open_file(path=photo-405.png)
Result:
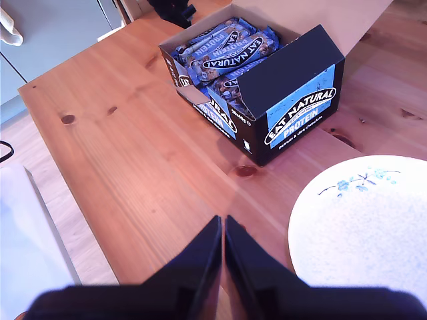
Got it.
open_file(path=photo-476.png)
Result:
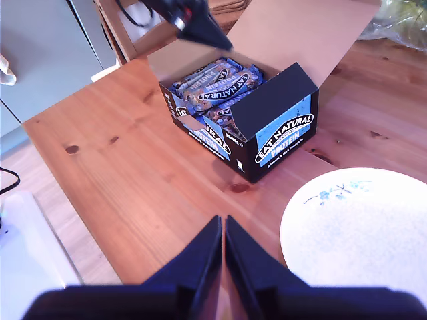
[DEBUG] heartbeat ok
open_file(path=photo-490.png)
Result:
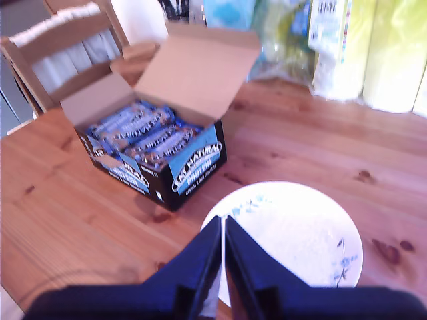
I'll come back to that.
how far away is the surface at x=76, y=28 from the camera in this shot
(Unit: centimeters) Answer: 84.5 centimetres.
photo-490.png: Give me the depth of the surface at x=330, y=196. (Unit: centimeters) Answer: 44.9 centimetres.
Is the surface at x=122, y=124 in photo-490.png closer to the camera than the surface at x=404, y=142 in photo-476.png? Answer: No.
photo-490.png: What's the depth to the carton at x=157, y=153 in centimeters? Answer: 49.1 centimetres.
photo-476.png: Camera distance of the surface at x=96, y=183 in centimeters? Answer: 51.8 centimetres.
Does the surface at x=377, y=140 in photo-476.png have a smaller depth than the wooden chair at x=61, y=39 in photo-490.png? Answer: Yes.
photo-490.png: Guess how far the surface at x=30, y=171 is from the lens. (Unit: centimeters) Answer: 61.8 centimetres.
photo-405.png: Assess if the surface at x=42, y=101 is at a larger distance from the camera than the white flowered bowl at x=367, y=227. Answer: Yes.
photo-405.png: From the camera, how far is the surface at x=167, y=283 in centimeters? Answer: 7.7 centimetres.
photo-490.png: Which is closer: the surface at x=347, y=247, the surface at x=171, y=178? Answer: The surface at x=347, y=247.
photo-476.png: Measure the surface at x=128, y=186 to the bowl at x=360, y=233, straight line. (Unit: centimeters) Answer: 34.9 centimetres.
